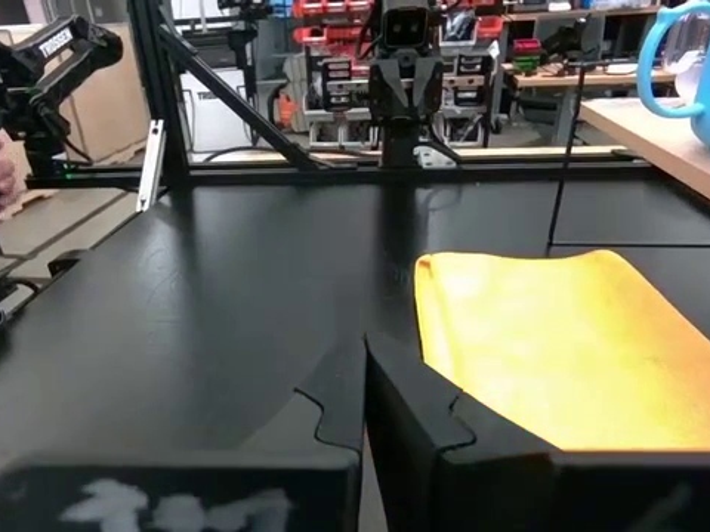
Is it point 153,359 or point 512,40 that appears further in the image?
point 512,40

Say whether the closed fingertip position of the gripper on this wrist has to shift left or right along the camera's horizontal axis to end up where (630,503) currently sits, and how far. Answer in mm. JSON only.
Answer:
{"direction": "right", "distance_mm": 19}

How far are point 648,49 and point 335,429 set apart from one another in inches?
12.76

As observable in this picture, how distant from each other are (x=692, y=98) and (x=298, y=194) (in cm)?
49.6

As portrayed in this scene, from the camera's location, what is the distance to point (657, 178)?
2.302 ft

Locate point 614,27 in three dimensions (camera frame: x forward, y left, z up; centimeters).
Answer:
(310.9, -162.9, 150.7)

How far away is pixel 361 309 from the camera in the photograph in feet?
1.413

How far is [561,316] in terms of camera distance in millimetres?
403

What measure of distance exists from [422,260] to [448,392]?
0.415m

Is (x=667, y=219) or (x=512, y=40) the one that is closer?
(x=667, y=219)

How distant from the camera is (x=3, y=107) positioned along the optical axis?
0.729 meters

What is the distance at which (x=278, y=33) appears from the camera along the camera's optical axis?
3.671 m

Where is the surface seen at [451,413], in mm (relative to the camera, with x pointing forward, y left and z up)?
(67, -13, -20)

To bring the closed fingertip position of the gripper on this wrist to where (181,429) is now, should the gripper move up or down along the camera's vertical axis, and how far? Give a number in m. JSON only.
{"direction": "down", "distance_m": 0.092}

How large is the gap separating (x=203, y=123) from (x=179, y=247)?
320.7cm

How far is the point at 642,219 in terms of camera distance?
57.9 cm

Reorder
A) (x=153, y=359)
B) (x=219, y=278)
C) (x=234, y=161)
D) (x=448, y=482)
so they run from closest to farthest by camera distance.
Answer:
(x=448, y=482), (x=153, y=359), (x=219, y=278), (x=234, y=161)

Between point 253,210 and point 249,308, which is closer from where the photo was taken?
point 249,308

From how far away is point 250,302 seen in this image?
0.448 meters

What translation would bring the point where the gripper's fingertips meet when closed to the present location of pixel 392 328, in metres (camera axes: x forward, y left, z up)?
(0.295, -0.029, -0.035)

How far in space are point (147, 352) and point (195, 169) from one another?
0.487 meters

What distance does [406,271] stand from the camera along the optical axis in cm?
49.0

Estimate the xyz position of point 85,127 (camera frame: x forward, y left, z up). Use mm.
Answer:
(3386, 2027, 1038)

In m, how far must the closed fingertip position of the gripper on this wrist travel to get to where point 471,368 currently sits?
0.258

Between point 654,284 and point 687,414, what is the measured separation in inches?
7.04

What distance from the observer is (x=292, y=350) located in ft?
1.255

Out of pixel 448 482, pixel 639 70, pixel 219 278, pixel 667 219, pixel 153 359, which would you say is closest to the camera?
pixel 448 482
